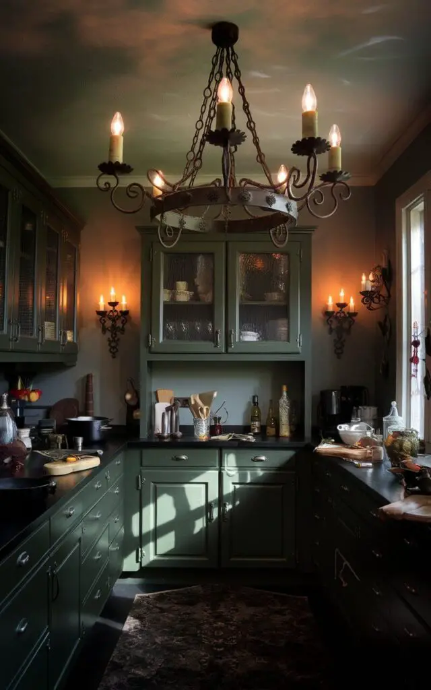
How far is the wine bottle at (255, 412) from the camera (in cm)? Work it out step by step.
Edge pixels: (255, 395), (255, 434)
Real span ≈ 27.4 cm
Apparent span = 434 - 395 = 39 px
Focal length ≈ 540 px
Distance = focal length · real span / apparent span = 540 · 27.4 / 39 = 379.4 cm
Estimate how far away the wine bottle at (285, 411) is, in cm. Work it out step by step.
Edge pixels: (284, 385), (284, 438)
Real span ≈ 35.7 cm
Apparent span = 438 - 385 = 53 px
Distance = focal length · real span / apparent span = 540 · 35.7 / 53 = 363.7 cm
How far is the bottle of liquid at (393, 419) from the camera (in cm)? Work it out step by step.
Edge pixels: (394, 400), (384, 442)
Real span ≈ 22.6 cm
Apparent span = √((394 - 384)² + (442 - 400)²) = 43 px
Distance = focal length · real span / apparent span = 540 · 22.6 / 43 = 283.8 cm
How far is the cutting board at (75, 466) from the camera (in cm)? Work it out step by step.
Edge pixels: (45, 470), (99, 458)
Real span ≈ 25.6 cm
Apparent span = √((99 - 45)² + (470 - 458)²) = 55 px
Distance = focal length · real span / apparent span = 540 · 25.6 / 55 = 251.3 cm
